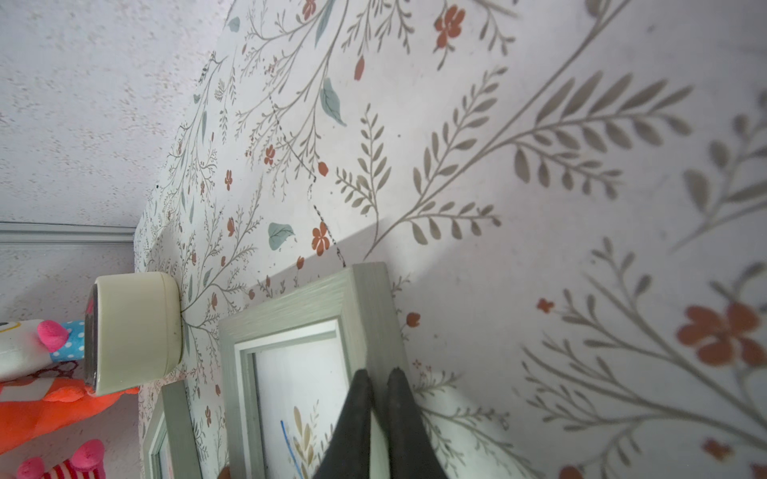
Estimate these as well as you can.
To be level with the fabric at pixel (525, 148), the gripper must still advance 25 millimetres.
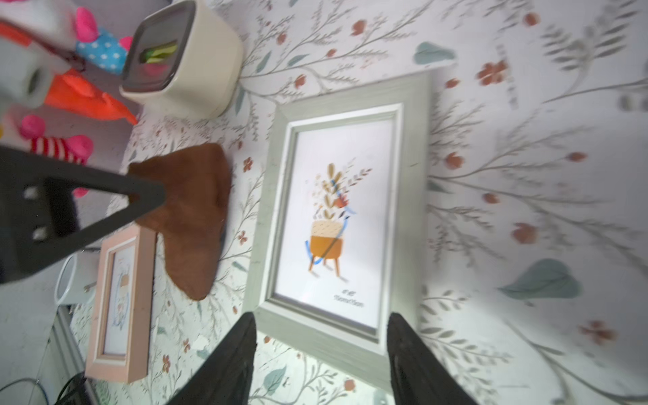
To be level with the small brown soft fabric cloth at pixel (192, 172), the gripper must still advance 166 millimetres.
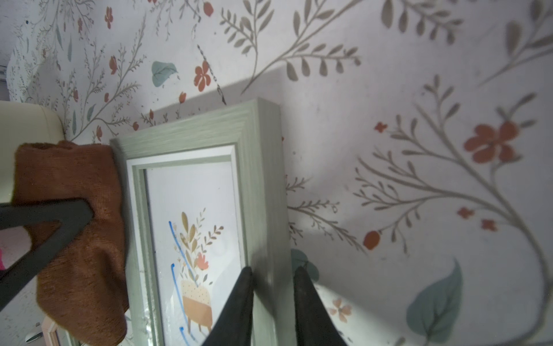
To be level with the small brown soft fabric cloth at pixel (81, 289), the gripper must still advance 21 millimetres.
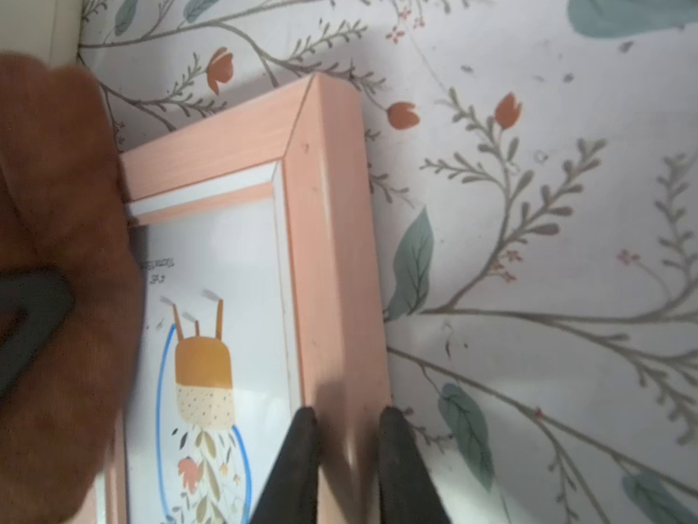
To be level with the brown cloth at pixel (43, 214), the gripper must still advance 56 millimetres.
